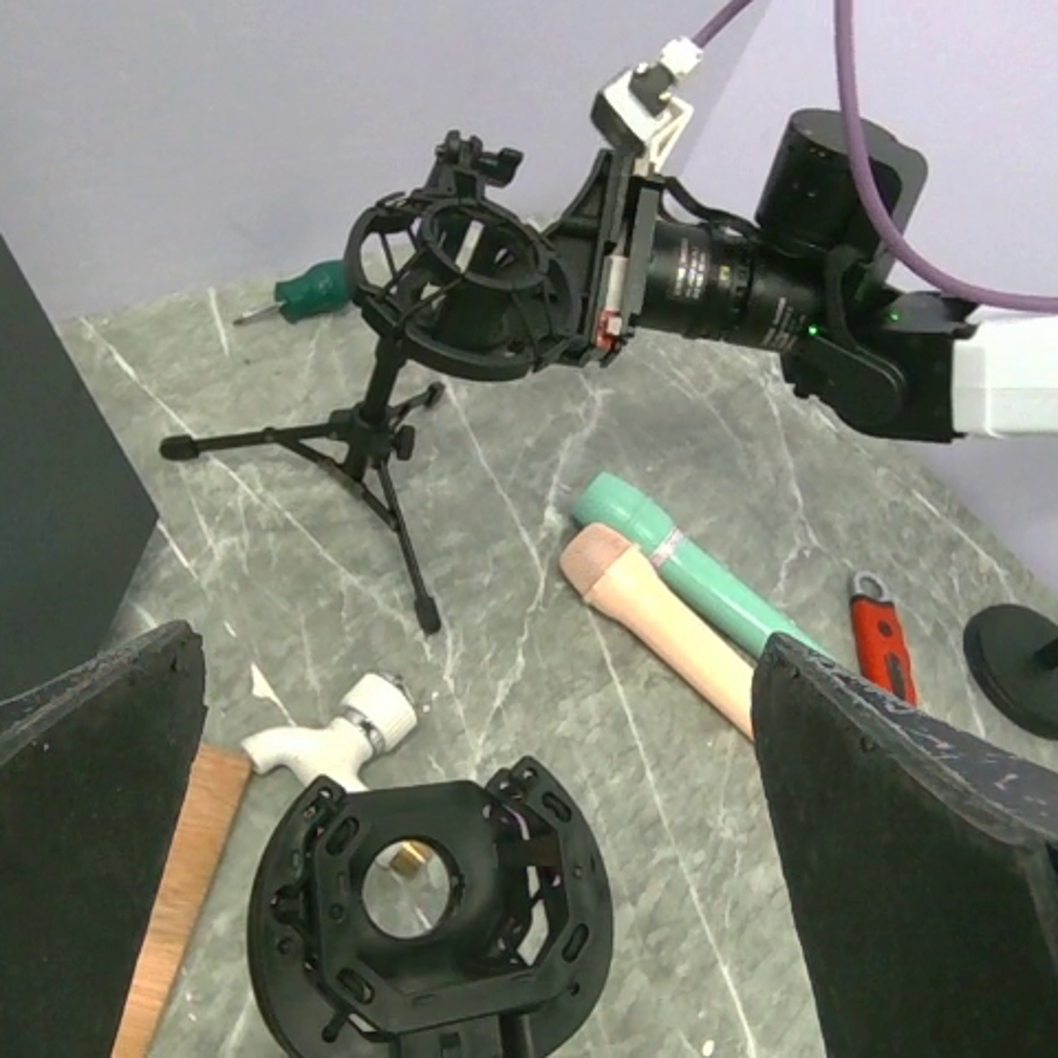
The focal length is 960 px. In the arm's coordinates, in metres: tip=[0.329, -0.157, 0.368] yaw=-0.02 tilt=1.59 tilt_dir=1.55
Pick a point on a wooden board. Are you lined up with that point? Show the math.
Wooden board: pixel (223, 770)
Going straight down, the gripper lands at: (332, 916)
Error right in the picture ≈ -0.037 m
Error up in the picture ≈ 0.127 m
Picture right, in the arm's axes = (cos(yaw), sin(yaw)) = (cos(-0.02), sin(-0.02)) = (1.000, -0.020)
Picture up, in the arm's axes = (-sin(yaw), cos(yaw)) = (0.020, 1.000)
Move = error right × picture right + error up × picture up = -0.037 × (1.000, -0.020) + 0.127 × (0.020, 1.000) = (-0.034, 0.128) m
New position = tip + move = (0.329, -0.157) + (-0.034, 0.128) = (0.295, -0.029) m
Length of the move = √((-0.034)² + 0.128²) = 0.132 m
Lined up (within 0.02 m)? 0.132 ≥ 0.02, so no
